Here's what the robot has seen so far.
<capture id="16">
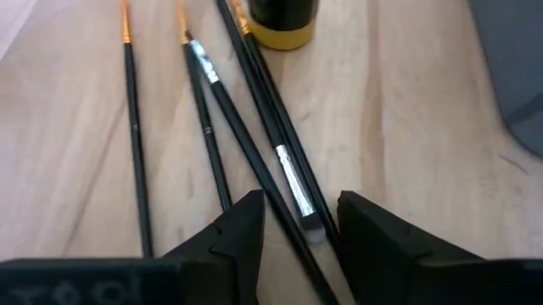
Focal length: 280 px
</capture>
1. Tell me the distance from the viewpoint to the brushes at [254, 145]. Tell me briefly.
Estimated at 4.5 inches.
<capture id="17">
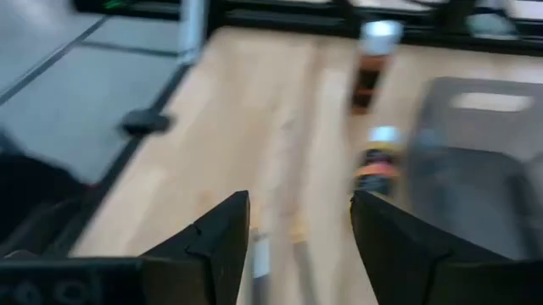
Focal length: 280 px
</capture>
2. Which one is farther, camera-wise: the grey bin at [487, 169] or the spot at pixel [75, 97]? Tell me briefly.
The more distant is the spot at pixel [75, 97].
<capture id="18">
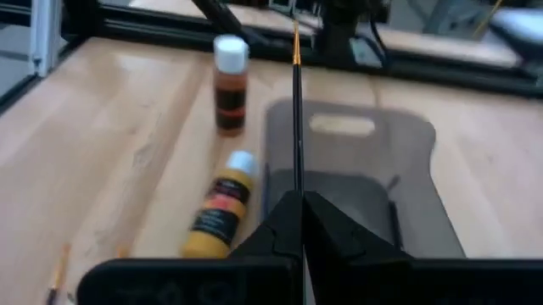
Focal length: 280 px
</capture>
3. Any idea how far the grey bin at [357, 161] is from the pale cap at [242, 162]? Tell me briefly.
About 4.4 inches, straight-line.
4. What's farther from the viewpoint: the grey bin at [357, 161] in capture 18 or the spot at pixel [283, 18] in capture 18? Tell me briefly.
The spot at pixel [283, 18] in capture 18, I'd say.
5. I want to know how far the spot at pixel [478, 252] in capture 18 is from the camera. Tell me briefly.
Depth: 9.6 inches.
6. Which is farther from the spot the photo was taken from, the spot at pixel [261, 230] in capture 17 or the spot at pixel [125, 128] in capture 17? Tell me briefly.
The spot at pixel [125, 128] in capture 17, by depth.
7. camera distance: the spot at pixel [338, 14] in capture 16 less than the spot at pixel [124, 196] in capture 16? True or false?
False.
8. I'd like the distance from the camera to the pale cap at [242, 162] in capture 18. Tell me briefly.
9.5 inches.
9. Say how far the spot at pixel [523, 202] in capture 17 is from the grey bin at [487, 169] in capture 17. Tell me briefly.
My estimate is 1.6 inches.
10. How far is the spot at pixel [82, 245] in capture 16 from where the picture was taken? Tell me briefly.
I'd say 4.0 inches.
